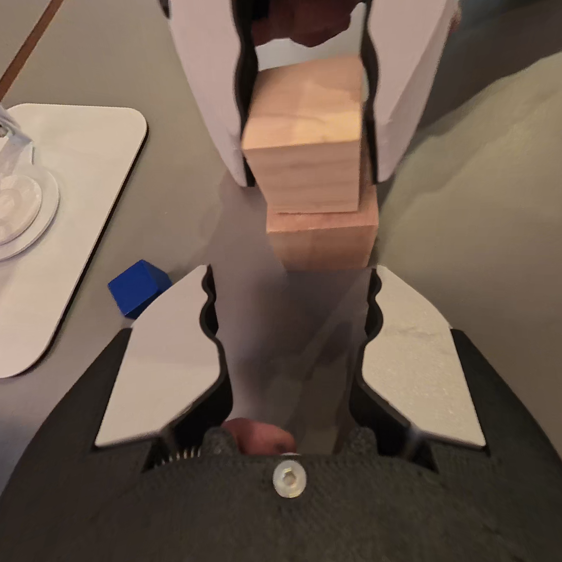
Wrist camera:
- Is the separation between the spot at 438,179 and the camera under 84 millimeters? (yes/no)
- No.
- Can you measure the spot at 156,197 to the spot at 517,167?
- 247 millimeters.
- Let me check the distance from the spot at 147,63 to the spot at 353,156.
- 284 millimeters.
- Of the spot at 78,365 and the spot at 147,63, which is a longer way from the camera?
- The spot at 147,63.
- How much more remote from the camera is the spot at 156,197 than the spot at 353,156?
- 123 millimeters.
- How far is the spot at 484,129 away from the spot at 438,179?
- 50 millimeters.
